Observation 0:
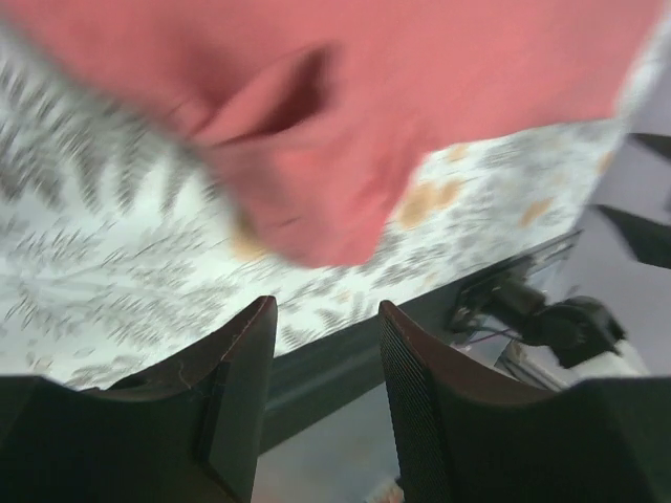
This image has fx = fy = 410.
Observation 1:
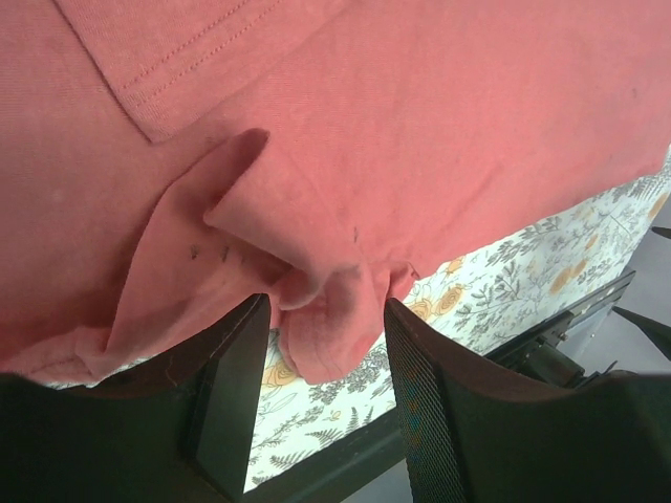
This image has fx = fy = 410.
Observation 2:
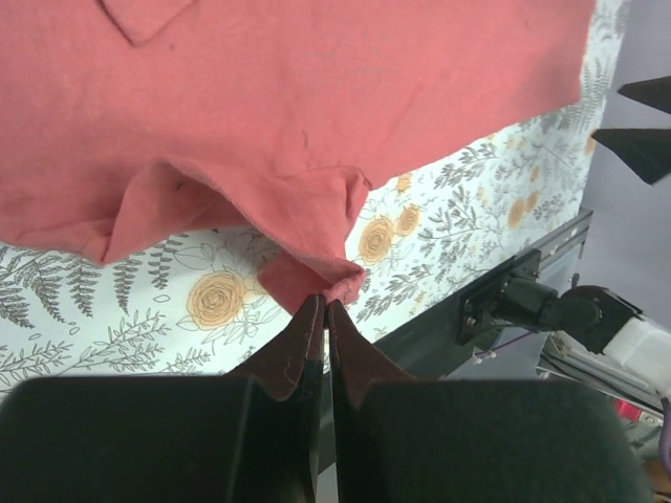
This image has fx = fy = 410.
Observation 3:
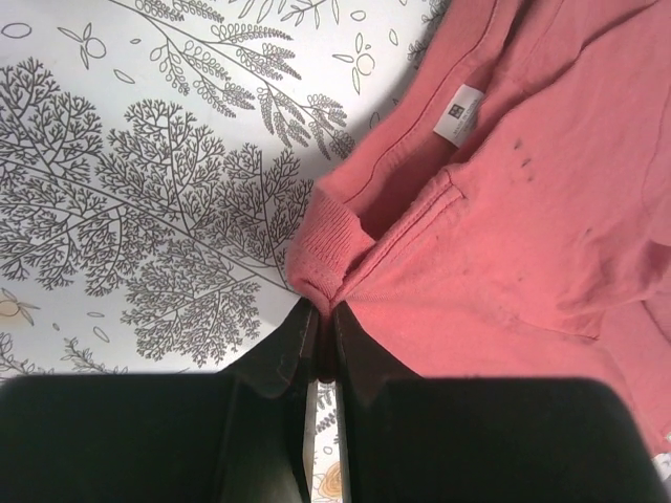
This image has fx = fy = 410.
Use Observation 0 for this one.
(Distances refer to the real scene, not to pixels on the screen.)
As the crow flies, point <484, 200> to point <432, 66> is 18.9 centimeters.
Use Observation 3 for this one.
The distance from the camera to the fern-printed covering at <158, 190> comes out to 15.3 centimeters.
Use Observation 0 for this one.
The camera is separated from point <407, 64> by 23.7 centimeters.
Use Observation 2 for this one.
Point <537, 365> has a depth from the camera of 80.9 centimeters.
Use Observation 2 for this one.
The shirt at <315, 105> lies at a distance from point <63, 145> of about 14.4 centimeters.
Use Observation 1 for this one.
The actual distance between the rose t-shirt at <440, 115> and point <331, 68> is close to 7.6 centimeters.
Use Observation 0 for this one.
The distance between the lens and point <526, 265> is 60.8 centimeters.
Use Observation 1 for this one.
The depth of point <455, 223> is 26.9 centimeters.
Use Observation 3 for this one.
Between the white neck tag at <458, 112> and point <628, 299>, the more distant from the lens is point <628, 299>.
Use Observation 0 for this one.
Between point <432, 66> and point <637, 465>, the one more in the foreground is point <637, 465>.
